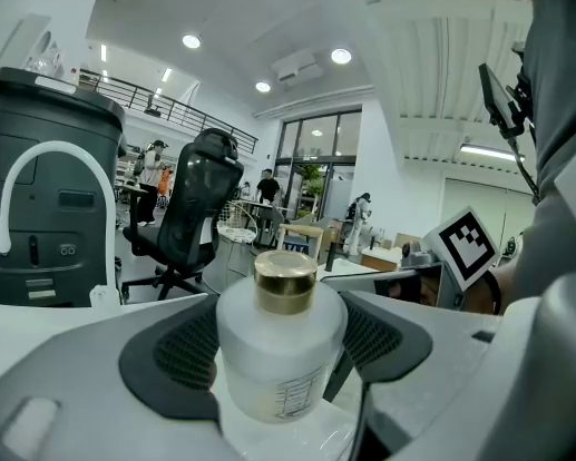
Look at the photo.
- Of the two, the bottle and pixel (376,194), which is closest to the camera?
= bottle
- Give me the depth of pixel (410,189). Use m. Number only.
= 3.76
- How far off is pixel (406,155) from whoever took this picture (m)? Number only.
= 3.54
